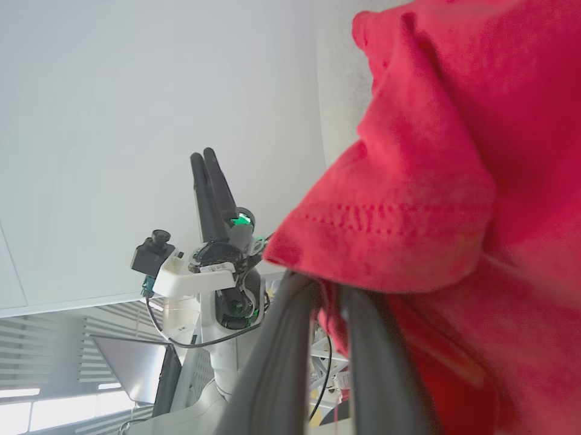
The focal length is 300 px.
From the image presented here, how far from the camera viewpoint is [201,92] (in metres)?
0.832

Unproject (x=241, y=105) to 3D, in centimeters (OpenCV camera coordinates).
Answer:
(-13.0, -30.5, 81.4)

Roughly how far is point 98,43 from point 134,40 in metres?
0.089

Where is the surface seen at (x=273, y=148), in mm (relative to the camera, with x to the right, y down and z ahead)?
(-43, -184, 794)

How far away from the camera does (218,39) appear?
2.485 feet

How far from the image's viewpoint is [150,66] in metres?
0.820

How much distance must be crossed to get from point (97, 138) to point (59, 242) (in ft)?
1.122

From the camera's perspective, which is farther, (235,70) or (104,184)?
(104,184)

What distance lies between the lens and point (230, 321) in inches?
13.15

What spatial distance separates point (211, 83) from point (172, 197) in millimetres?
338

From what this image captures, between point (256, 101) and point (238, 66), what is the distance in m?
0.097

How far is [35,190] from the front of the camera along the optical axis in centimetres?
89.7

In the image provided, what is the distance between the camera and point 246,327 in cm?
33.8

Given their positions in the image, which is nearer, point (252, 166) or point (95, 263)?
point (252, 166)

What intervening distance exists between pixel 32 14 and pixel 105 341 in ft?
2.659

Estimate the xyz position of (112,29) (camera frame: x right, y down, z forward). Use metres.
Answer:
(-0.455, -0.482, 0.785)

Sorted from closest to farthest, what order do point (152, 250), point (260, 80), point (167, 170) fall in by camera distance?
point (152, 250) → point (260, 80) → point (167, 170)

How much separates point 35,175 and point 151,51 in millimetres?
479

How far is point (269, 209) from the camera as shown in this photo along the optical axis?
2.735ft

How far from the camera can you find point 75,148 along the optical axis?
34.35 inches

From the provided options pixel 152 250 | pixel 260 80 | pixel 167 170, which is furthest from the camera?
pixel 167 170

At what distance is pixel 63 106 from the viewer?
838mm

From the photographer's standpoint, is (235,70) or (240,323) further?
(235,70)
